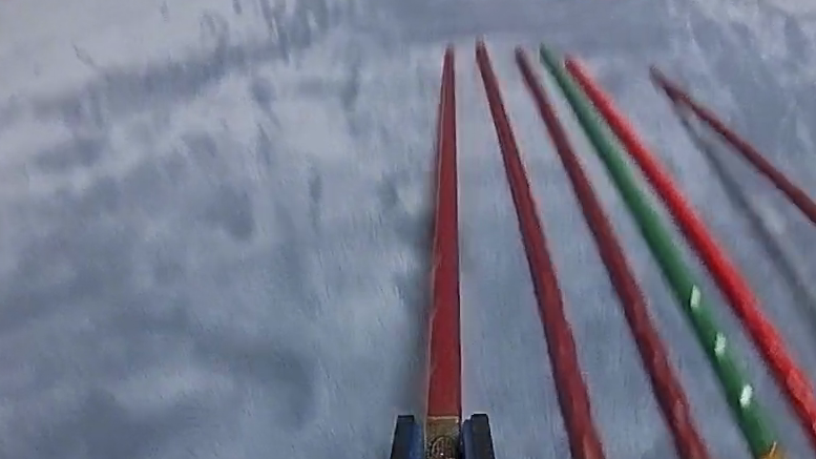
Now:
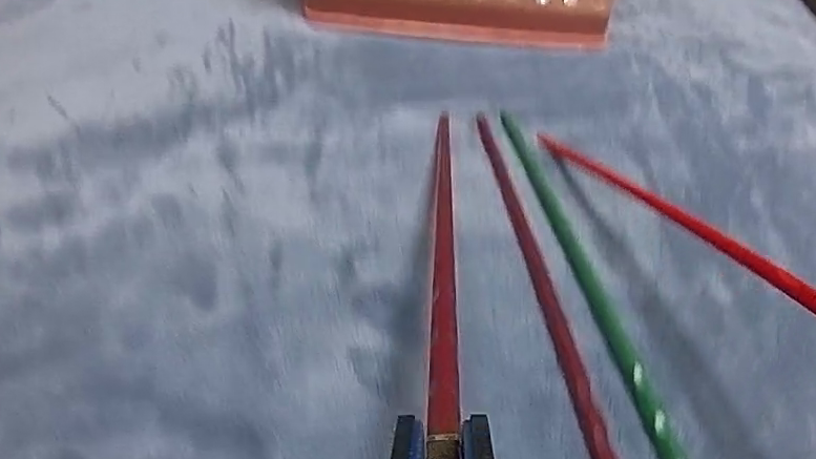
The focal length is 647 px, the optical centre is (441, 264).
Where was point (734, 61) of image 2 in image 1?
[770, 3]
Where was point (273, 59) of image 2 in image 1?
[305, 2]
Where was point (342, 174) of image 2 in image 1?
[381, 107]
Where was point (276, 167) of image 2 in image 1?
[313, 102]
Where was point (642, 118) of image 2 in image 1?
[682, 53]
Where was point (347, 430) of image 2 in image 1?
[392, 356]
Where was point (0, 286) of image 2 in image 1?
[27, 228]
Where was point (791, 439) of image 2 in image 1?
out of view
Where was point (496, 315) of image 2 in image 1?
[546, 240]
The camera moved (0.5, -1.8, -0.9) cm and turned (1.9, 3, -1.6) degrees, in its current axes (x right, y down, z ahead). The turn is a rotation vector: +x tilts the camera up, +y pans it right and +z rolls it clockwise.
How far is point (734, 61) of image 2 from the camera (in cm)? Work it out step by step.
In image 1: (770, 3)
Lens distortion: too large to triangulate
Estimated depth ≈ 39.1 cm
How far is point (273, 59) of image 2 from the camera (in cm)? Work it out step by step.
In image 1: (305, 2)
Lens distortion: too large to triangulate
Estimated depth ≈ 30.5 cm
